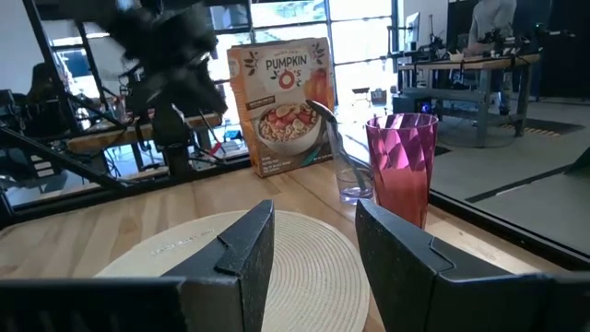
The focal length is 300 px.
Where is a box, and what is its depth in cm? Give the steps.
Position in the image: (279, 69)
Edges: (277, 41), (291, 169)
Size in the image = √((291 - 277)² + (169 - 41)²) = 129 px
Actual size ≈ 28.6 cm
Distance from the camera = focal length × actual size / size in the image = 300 × 28.6 / 129 = 66.5 cm
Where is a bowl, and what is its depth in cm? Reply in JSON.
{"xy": [289, 148], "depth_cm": 71.1}
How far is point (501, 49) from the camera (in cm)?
295.1
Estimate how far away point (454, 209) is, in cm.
44.9
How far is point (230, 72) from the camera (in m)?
0.610
